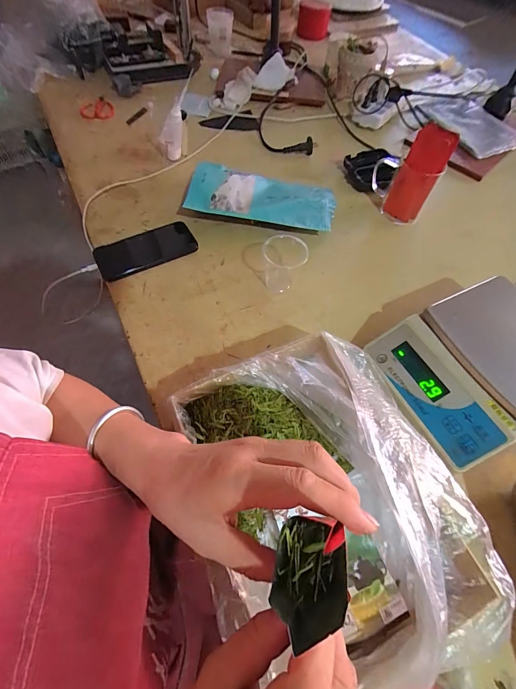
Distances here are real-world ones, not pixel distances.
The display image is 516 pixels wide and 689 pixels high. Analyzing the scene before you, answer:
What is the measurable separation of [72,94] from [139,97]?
0.521ft

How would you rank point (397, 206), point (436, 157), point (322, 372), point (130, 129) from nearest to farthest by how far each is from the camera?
point (322, 372) → point (436, 157) → point (397, 206) → point (130, 129)

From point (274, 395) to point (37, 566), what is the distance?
0.27 m

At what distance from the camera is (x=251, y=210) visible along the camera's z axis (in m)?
0.56

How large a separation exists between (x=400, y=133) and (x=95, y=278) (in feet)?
4.14

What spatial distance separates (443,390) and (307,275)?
0.27 m

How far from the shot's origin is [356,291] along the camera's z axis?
538mm

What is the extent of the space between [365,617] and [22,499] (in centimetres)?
30.8

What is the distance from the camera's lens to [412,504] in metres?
0.27

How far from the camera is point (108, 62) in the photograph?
73.8 cm

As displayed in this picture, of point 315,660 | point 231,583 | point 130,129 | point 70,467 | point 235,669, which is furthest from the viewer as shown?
point 130,129

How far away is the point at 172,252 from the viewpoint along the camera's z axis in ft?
1.81

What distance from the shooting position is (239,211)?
55.1 centimetres

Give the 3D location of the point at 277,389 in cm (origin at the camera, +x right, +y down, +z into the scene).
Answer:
(2.3, 5.4, 39.6)

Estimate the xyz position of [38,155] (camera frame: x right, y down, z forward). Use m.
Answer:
(-0.999, -0.863, 1.491)

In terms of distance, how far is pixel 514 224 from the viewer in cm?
62.8

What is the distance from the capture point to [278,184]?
0.65 meters

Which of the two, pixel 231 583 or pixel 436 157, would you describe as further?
pixel 436 157

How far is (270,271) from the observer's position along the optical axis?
0.55 meters

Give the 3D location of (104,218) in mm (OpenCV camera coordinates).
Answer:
(-276, -225, 587)

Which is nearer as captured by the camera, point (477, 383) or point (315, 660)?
point (315, 660)

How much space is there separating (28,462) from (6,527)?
0.118 feet

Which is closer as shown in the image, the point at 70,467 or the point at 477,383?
the point at 70,467
